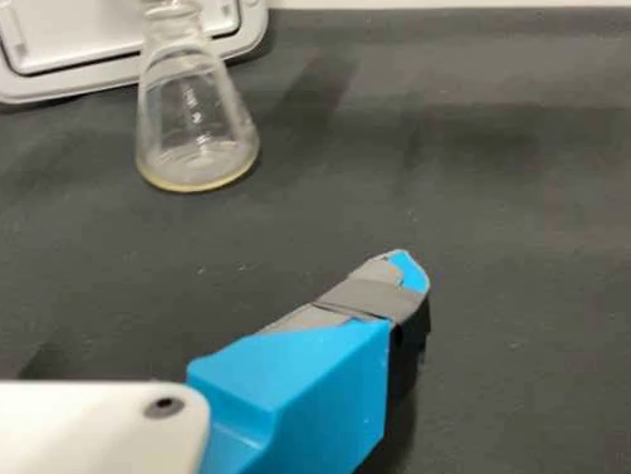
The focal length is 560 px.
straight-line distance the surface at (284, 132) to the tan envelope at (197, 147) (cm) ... can't see any tan envelope
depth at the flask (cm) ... 34.2
